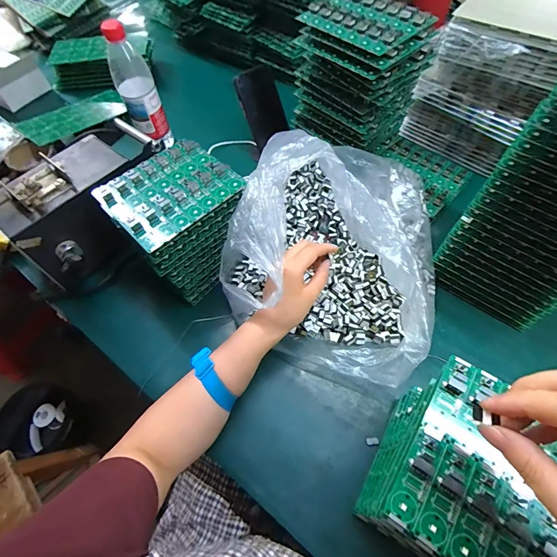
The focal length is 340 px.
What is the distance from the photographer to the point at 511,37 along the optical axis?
1.518 ft

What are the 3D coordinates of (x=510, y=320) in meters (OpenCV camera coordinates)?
(0.319, 0.057, 0.478)

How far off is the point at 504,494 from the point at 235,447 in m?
0.262

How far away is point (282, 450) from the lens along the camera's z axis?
1.329 feet

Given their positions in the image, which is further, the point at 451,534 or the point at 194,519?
the point at 194,519

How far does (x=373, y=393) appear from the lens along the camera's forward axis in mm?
449

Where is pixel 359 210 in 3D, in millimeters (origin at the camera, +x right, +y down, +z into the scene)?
(95, -80, 401)

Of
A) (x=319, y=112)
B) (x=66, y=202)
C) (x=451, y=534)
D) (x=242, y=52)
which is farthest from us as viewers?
(x=242, y=52)

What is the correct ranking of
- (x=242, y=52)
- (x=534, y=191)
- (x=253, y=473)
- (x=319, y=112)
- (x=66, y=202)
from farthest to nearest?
(x=242, y=52) → (x=319, y=112) → (x=66, y=202) → (x=253, y=473) → (x=534, y=191)

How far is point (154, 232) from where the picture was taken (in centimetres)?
40.8

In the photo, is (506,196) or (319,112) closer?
(506,196)

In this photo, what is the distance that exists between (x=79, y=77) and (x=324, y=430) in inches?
35.54

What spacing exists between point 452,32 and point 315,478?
633 mm

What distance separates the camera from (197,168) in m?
0.451

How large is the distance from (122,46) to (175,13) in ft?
1.178

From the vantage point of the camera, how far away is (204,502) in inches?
18.14

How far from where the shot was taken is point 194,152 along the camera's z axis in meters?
0.467

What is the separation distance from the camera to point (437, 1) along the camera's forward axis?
0.766 meters

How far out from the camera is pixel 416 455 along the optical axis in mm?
266

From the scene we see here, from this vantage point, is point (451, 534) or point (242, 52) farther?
point (242, 52)

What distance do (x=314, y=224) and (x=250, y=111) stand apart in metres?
0.257

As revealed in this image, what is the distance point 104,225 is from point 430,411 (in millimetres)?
474

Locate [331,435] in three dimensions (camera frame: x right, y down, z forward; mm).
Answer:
(64, 188, 419)
